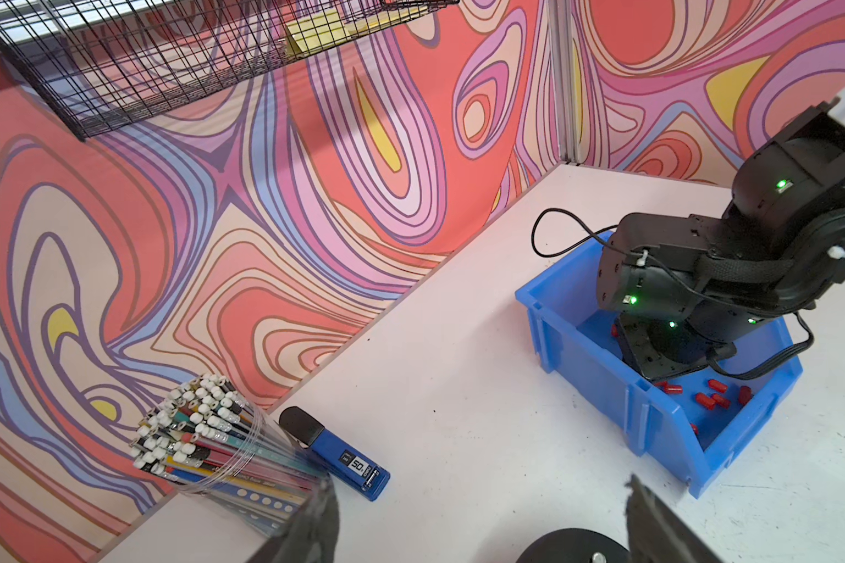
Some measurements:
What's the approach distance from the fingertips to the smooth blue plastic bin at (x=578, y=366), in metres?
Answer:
0.275 m
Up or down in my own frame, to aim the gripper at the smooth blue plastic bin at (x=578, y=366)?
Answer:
down
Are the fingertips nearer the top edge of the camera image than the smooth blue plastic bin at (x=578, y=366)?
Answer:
no
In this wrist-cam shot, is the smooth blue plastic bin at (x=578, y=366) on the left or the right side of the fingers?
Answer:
right
